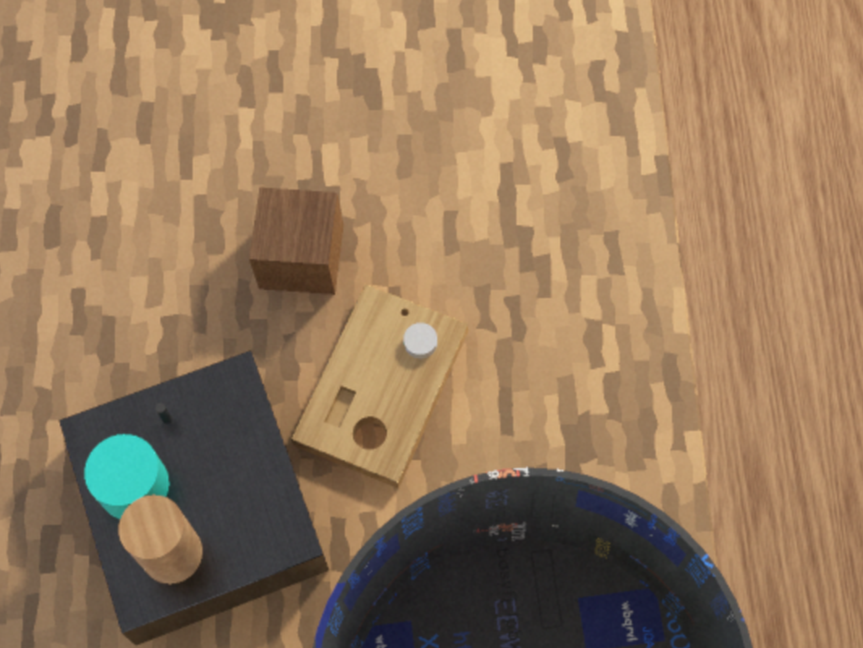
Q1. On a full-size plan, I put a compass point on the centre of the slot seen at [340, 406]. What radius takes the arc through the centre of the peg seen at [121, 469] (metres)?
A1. 0.142 metres

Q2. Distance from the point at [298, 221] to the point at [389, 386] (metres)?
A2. 0.128 metres

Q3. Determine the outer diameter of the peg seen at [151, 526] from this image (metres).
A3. 0.038 metres

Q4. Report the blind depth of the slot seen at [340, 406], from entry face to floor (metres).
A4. 0.008 metres

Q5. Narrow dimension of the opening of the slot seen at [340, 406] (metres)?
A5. 0.012 metres

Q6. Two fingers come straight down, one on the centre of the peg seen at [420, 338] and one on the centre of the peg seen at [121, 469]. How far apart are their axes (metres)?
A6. 0.210 metres

